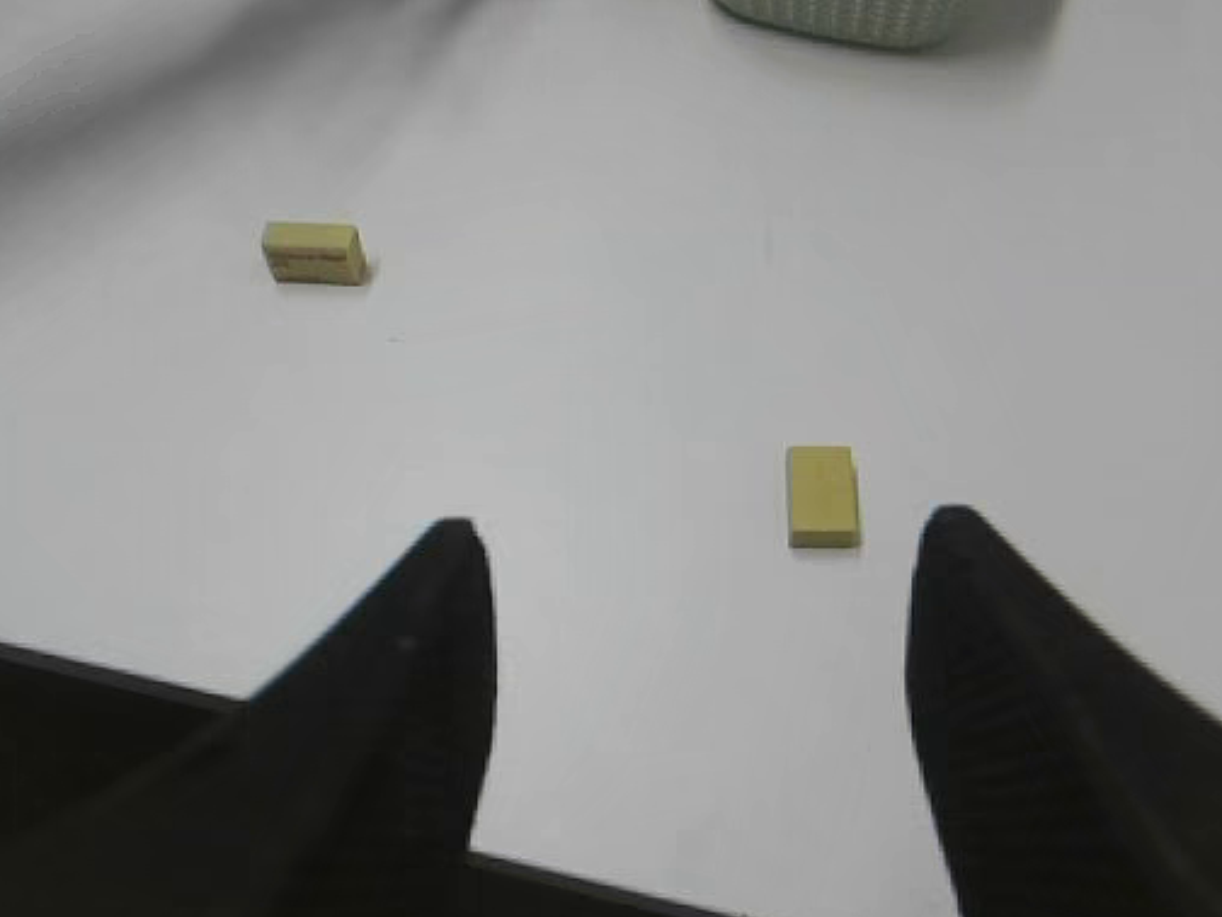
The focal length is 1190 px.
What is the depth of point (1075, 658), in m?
0.089
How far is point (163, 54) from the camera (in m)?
0.512
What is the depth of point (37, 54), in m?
0.509
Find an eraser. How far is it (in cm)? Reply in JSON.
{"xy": [820, 474], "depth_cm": 37.7}
